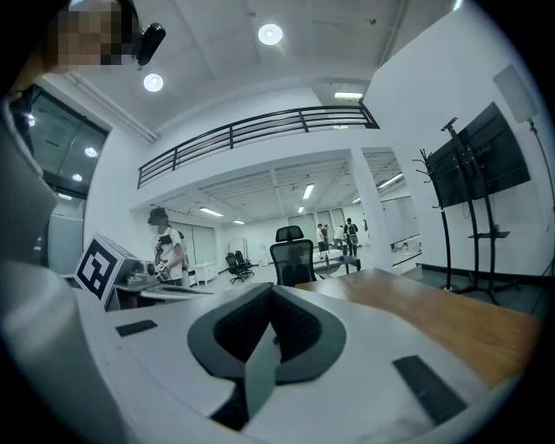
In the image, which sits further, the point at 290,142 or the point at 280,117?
the point at 280,117

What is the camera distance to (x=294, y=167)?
2.696 metres

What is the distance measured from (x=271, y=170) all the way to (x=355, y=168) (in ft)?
4.944

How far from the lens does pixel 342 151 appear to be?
191.7 centimetres

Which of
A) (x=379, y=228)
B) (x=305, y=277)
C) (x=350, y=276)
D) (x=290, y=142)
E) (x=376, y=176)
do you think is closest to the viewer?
(x=350, y=276)

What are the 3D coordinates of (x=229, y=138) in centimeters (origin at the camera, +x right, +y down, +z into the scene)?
(-92.1, -165.6, 230.6)

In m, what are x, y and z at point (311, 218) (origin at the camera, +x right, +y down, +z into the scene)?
(1.608, -0.078, 5.665)

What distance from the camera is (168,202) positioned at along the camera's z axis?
120.89 inches

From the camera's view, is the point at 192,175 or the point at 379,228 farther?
the point at 192,175

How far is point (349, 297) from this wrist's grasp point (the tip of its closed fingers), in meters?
0.630

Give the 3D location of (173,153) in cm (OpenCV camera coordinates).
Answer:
(-238.5, -157.4, 243.6)

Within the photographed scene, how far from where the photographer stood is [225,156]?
6.791 ft

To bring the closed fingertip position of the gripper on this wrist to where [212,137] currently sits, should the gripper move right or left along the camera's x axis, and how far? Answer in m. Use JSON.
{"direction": "left", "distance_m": 1.341}

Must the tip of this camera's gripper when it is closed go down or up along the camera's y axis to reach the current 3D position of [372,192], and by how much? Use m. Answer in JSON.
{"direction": "up", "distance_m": 0.483}

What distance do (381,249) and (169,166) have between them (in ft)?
14.452

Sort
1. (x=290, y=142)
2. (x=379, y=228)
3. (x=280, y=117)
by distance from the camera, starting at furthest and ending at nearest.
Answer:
1. (x=280, y=117)
2. (x=290, y=142)
3. (x=379, y=228)

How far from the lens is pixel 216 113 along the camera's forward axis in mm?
2611

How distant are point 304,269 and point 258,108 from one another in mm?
3398

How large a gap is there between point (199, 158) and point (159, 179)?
1.021 m

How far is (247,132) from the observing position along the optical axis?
228.0cm

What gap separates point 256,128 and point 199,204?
2.747 m

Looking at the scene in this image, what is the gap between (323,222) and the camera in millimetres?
5685

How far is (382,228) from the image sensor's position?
1.656 m

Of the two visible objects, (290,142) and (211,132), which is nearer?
(290,142)

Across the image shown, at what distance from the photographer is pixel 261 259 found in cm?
557.8

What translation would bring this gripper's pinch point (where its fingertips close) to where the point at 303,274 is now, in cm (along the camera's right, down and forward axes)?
(33.1, 55.6, 130.0)

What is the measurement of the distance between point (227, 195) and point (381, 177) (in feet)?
16.675
